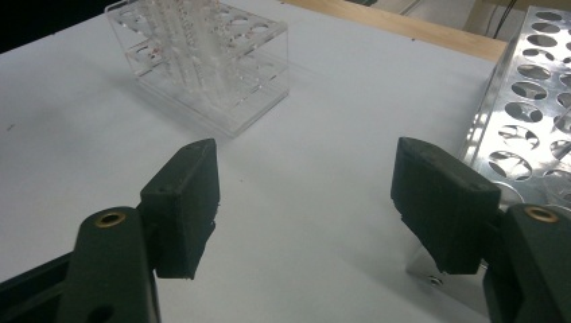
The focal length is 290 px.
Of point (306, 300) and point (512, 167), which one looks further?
point (306, 300)

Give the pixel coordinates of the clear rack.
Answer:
(204, 55)

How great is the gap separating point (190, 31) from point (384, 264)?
209 millimetres

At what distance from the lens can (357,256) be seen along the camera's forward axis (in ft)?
0.620

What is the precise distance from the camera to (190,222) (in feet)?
0.248

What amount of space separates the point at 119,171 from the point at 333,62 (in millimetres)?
244

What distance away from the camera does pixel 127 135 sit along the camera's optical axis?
0.265 meters

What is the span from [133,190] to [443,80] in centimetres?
31.4

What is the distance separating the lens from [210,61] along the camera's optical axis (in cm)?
21.4

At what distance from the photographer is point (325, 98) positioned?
29.1 centimetres

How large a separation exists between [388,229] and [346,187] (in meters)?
0.043

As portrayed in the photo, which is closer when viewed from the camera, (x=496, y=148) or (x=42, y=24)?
(x=496, y=148)

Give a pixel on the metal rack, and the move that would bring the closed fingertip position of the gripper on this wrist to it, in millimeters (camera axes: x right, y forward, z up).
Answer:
(532,101), offset (136, 58, 42)

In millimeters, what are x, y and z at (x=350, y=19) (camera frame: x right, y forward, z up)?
(99, 441, 215)

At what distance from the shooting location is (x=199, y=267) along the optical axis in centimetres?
18.7

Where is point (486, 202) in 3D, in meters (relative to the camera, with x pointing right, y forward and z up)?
(0.048, 0.069, -0.010)

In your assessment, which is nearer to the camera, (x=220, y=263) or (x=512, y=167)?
(x=512, y=167)

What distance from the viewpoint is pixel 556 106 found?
0.167 metres

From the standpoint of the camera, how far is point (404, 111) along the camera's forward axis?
0.910 ft
